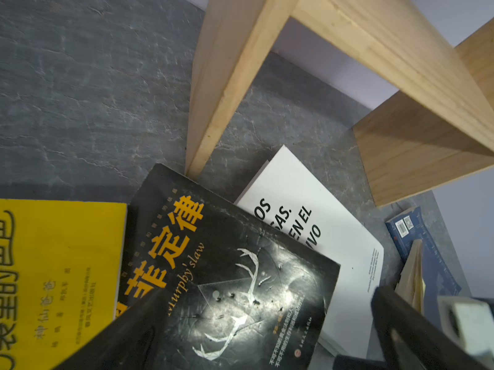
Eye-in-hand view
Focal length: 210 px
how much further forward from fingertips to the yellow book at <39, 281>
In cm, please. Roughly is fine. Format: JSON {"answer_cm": 5}
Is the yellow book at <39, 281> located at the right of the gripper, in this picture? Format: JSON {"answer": false}
